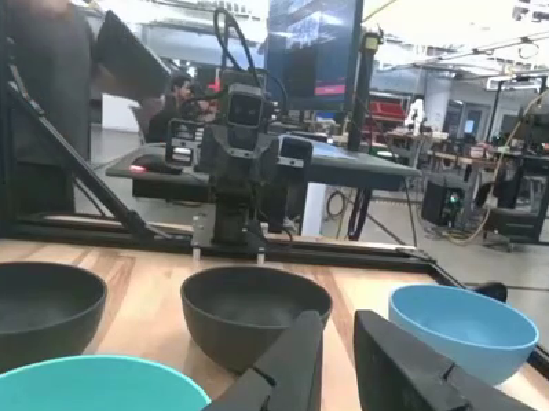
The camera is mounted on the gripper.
Question: Per the end effector's camera, does it need to go up or down to point at the light blue bowl at pixel <479, 331>?
a) up
b) down
Answer: b) down

Question: Operator question: is the top black bowl at pixel <3, 316> on the right of the gripper?
a) Yes
b) No
Answer: b) No

Question: Is the light blue bowl at pixel <479, 331> left or right of the robot hand?
a) right
b) left
Answer: a) right

Question: Robot self-check: advance 20 cm in gripper direction; still short of the top black bowl at pixel <3, 316>?
a) No
b) Yes
Answer: b) Yes

Question: Along the direction of approach, how far does the light blue bowl at pixel <479, 331> lie ahead of the tips?
a) 62.6 cm
b) 34.4 cm
Answer: b) 34.4 cm

